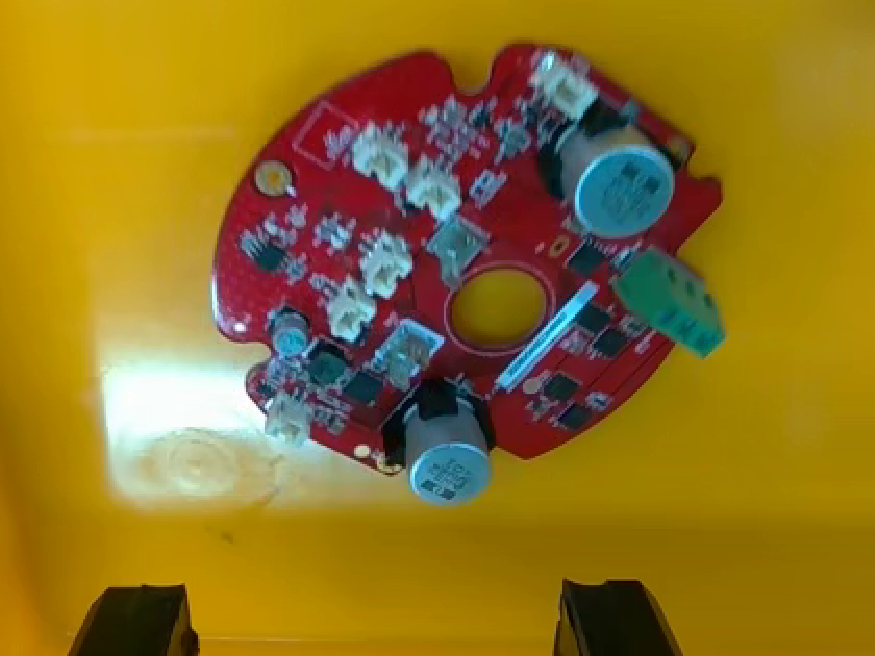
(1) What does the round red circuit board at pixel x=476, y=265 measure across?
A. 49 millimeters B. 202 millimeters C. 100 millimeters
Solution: C
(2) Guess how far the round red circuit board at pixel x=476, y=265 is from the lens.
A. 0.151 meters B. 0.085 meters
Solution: A
